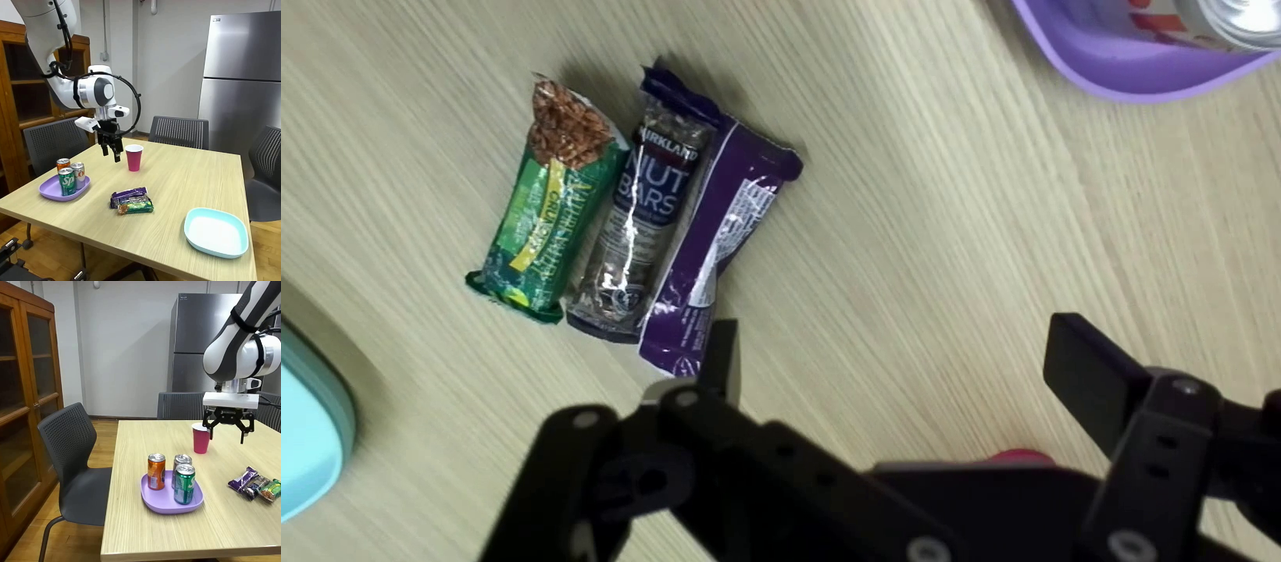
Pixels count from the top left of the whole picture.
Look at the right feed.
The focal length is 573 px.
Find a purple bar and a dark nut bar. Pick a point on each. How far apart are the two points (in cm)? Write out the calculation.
Purple bar: at (724, 234), depth: about 28.7 cm
Dark nut bar: at (644, 210), depth: about 28.2 cm
Offset across the image: about 4.0 cm
Depth offset = 28.7 - 28.2 = 0.5 cm
Straight-line distance = sqrt(offset across the image^2 + depth offset^2) = sqrt(4.0^2 + 0.5^2) = 4.0 cm
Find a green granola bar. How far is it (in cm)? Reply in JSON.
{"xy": [543, 225], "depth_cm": 28.2}
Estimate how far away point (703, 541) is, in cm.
11.1
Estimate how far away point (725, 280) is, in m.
0.32
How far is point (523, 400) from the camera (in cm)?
36.3
